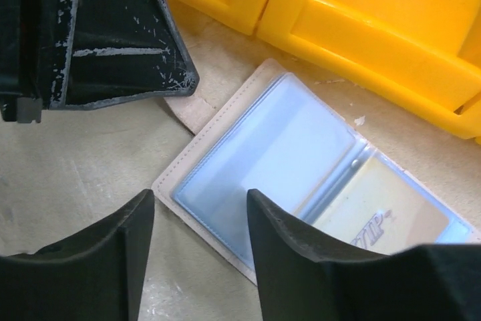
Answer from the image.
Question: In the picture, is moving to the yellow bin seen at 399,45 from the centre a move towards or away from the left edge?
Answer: away from

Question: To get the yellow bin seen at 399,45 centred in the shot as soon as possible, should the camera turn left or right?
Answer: right

